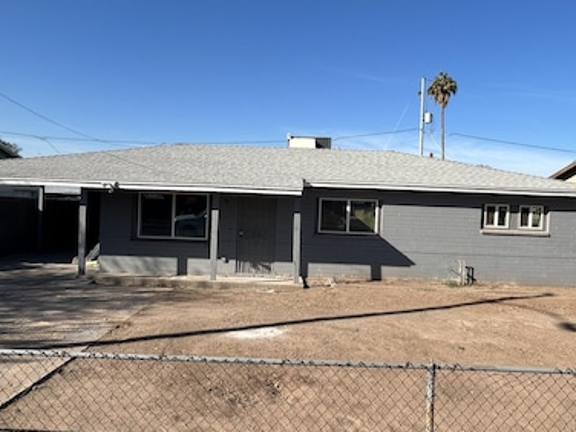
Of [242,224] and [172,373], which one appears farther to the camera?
[242,224]

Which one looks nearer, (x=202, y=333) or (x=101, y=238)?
(x=202, y=333)

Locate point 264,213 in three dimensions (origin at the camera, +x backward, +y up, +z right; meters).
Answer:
(-14.62, 0.06, -0.65)

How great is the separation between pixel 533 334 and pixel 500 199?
659 centimetres

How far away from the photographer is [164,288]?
13038 millimetres

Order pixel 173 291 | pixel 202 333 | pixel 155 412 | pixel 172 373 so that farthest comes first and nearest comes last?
pixel 173 291 → pixel 202 333 → pixel 172 373 → pixel 155 412

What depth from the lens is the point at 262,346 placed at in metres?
7.53

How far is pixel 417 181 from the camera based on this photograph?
14.5 meters

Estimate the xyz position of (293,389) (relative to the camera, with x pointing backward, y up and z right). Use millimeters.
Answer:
(-5714, -1871, 57)

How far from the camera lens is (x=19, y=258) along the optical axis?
17.3 m

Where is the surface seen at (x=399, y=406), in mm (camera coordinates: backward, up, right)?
(-5261, -1889, 1099)

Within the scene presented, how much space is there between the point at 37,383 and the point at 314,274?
31.6 ft

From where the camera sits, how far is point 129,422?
476 cm

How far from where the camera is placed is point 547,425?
493 centimetres

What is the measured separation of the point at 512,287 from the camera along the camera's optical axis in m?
14.4

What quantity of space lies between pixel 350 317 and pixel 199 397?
16.0ft

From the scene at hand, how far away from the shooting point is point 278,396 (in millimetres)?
5538

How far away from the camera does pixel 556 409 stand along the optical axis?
5347mm

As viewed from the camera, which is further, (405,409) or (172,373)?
(172,373)

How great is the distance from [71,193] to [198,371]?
16.1 metres

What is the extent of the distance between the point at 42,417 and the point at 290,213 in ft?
33.6

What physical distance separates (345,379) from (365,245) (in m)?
8.79

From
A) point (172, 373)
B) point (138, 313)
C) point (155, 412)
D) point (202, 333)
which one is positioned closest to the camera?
point (155, 412)
